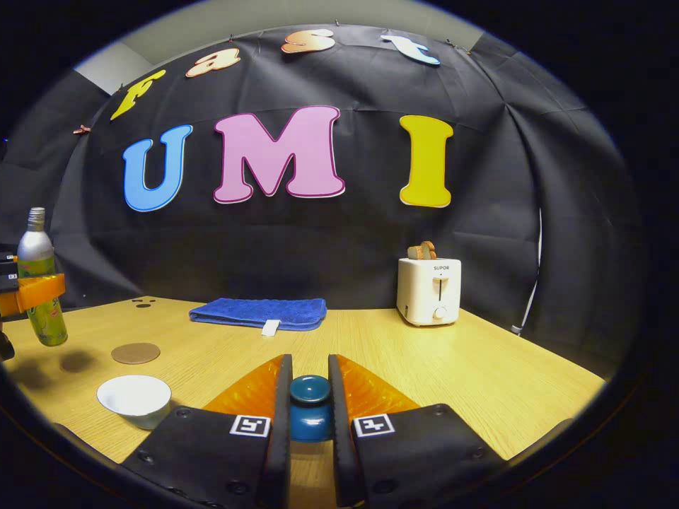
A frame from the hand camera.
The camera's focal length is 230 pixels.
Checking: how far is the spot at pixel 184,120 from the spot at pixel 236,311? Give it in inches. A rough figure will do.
30 in

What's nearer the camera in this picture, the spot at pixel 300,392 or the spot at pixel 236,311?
The spot at pixel 300,392

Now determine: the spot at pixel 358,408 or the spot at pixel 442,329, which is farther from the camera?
The spot at pixel 442,329

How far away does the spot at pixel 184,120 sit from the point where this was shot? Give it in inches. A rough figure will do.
21 in

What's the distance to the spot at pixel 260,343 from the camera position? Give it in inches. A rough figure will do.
16 in

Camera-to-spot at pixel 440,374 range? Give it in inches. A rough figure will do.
11 in

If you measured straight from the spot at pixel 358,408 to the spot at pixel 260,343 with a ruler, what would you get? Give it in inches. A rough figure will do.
15 in

